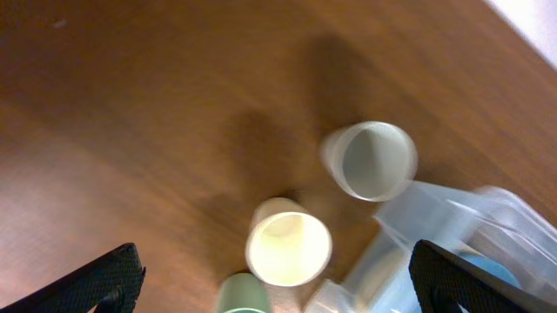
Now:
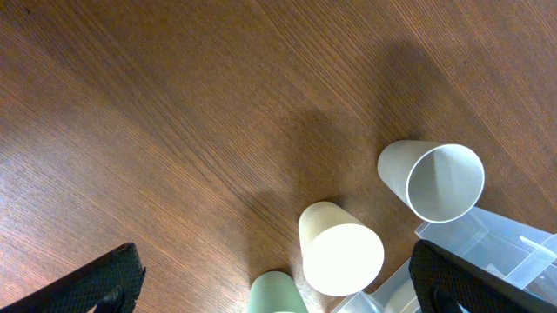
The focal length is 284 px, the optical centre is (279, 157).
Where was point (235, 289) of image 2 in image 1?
[203, 297]
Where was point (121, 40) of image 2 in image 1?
[57, 71]
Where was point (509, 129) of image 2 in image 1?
[446, 103]
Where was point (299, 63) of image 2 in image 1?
[229, 69]
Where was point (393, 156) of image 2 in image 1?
[331, 144]
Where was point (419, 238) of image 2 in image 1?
[378, 221]
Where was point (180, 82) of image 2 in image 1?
[119, 102]
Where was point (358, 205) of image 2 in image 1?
[311, 196]
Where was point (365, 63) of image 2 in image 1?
[293, 61]
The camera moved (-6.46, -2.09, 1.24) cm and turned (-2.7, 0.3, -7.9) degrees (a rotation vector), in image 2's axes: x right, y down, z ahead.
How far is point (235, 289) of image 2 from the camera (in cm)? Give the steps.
Same point in image 1: (203, 297)
Lens distortion: small
Corrected for the turn = (203, 297) rotated by (2.7, -0.3, 7.9) degrees = (186, 269)
Parallax in x = 186 - 235 = -49 px
Pixels from centre = 186 - 279 = -93 px
Depth = (focal length * move right - pixels from centre * move ahead) / parallax = (284 * (-6.46) - (-93) * 1.24) / (-49) = (-1834.64 - (-115.32)) / (-49) = -1719.32 / (-49) = 35.1 cm
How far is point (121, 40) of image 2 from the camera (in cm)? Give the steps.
Same point in image 1: (57, 71)
Lens distortion: small
Corrected for the turn = (57, 71) rotated by (2.7, -0.3, 7.9) degrees = (66, 25)
Parallax in x = 66 - 121 = -55 px
Pixels from centre = 66 - 279 = -213 px
Depth = (focal length * move right - pixels from centre * move ahead) / parallax = (284 * (-6.46) - (-213) * 1.24) / (-55) = (-1834.64 - (-264.12)) / (-55) = -1570.52 / (-55) = 28.6 cm
